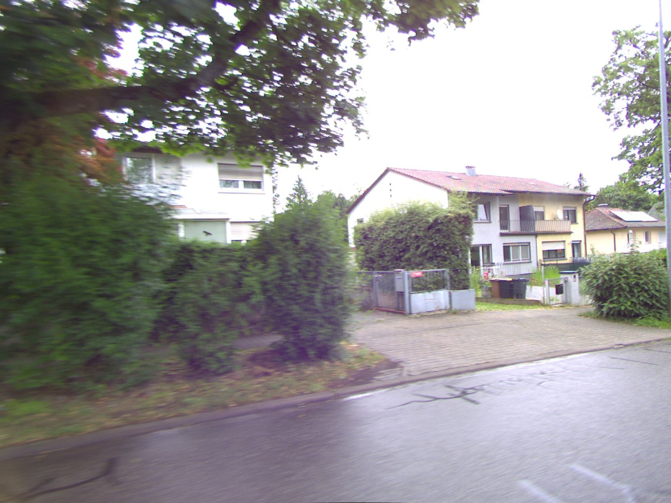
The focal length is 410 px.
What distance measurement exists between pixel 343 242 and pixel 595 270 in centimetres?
799

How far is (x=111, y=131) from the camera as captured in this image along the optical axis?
742cm

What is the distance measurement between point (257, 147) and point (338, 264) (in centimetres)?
305

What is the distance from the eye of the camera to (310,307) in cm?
611

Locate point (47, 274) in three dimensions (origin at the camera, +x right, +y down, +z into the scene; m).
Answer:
(-2.97, 0.23, 4.47)

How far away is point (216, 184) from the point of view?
1872 centimetres

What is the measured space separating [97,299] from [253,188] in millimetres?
15080

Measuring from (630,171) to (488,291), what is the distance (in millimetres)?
8363

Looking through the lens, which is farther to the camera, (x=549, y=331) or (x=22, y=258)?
(x=549, y=331)

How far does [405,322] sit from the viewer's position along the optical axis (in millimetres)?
9383

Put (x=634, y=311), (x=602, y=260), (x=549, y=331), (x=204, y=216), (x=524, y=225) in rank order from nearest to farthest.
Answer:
1. (x=549, y=331)
2. (x=634, y=311)
3. (x=602, y=260)
4. (x=204, y=216)
5. (x=524, y=225)

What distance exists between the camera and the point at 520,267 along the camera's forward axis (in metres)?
29.6

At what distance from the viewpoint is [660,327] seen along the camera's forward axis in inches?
364

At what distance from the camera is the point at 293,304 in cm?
592

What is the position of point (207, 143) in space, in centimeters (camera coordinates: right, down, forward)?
(-245, -202, 819)

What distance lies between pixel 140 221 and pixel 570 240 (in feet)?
125

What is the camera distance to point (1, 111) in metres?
4.76

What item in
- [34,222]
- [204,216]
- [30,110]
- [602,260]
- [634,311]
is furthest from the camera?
[204,216]

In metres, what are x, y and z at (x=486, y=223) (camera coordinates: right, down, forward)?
(10.58, -1.87, 28.23)

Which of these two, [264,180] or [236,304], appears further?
[264,180]

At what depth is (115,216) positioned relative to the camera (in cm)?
473

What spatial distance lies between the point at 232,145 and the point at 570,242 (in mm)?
35098

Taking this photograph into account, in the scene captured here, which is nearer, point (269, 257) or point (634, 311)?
point (269, 257)
